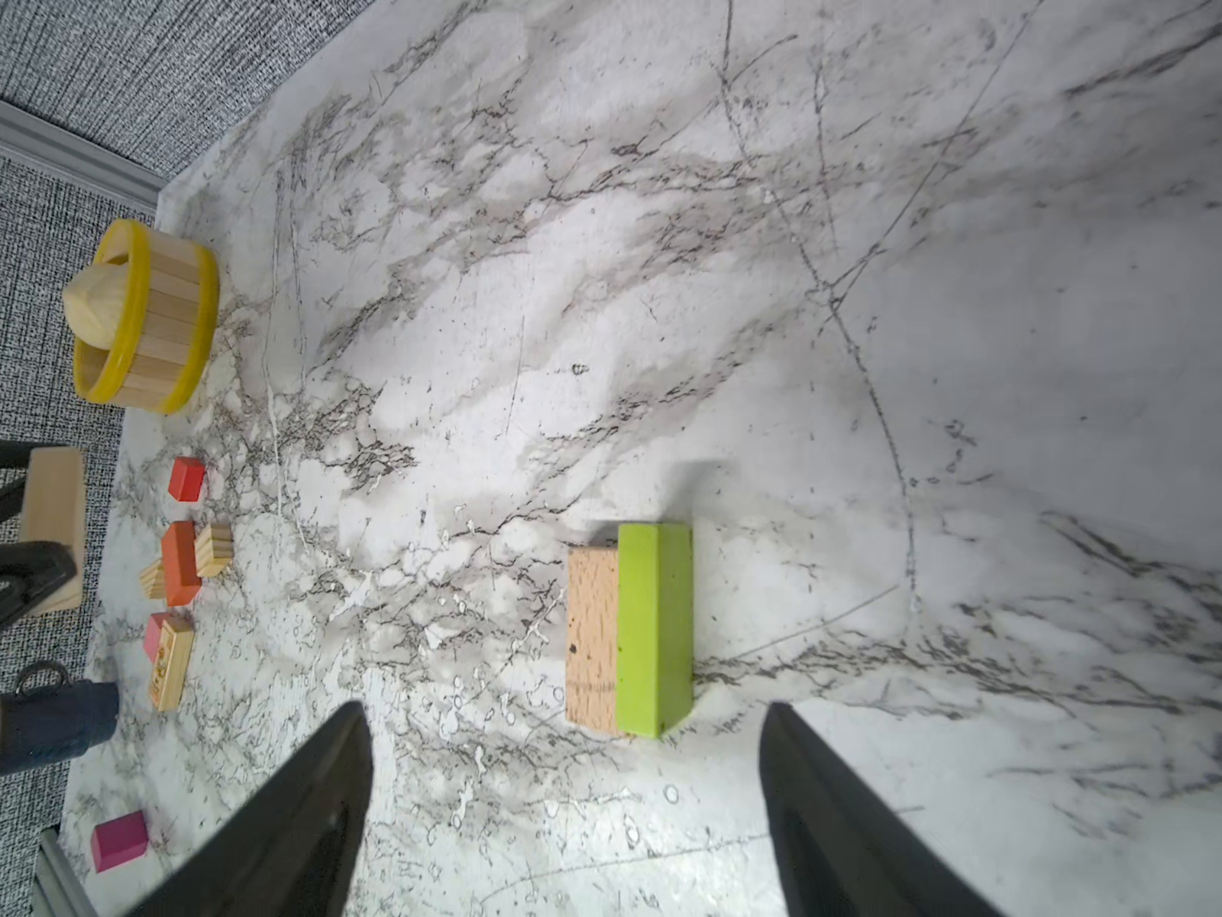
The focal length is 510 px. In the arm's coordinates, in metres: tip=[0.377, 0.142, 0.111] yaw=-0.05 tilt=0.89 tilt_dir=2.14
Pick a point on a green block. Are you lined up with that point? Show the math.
Green block: pixel (652, 627)
Spot straight below the gripper: (731, 655)
Offset right in the picture ≈ -0.014 m
Offset up in the picture ≈ 0.010 m
Picture right, in the arm's axes = (cos(yaw), sin(yaw)) = (cos(-0.05), sin(-0.05)) = (0.999, -0.050)
Picture up, in the arm's axes = (-sin(yaw), cos(yaw)) = (0.050, 0.999)
Move = offset right × picture right + offset up × picture up = -0.014 × (0.999, -0.050) + 0.010 × (0.050, 0.999) = (-0.013, 0.011) m
Target = tip + move = (0.377, 0.142) + (-0.013, 0.011) = (0.364, 0.153) m
Distance to move = √((-0.013)² + 0.011²) = 0.017 m
Lined up (within 0.02 m)? 0.017 < 0.02, so yes
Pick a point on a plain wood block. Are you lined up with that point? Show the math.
Plain wood block: pixel (591, 635)
Spot straight below the gripper: (731, 655)
Offset right in the picture ≈ -0.046 m
Offset up in the picture ≈ 0.005 m
Picture right, in the arm's axes = (cos(yaw), sin(yaw)) = (cos(-0.05), sin(-0.05)) = (0.999, -0.050)
Picture up, in the arm's axes = (-sin(yaw), cos(yaw)) = (0.050, 0.999)
Move = offset right × picture right + offset up × picture up = -0.046 × (0.999, -0.050) + 0.005 × (0.050, 0.999) = (-0.046, 0.007) m
Target = tip + move = (0.377, 0.142) + (-0.046, 0.007) = (0.331, 0.149) m
Distance to move = √((-0.046)² + 0.007²) = 0.047 m
Lined up (within 0.02 m)? 0.047 ≥ 0.02, so no
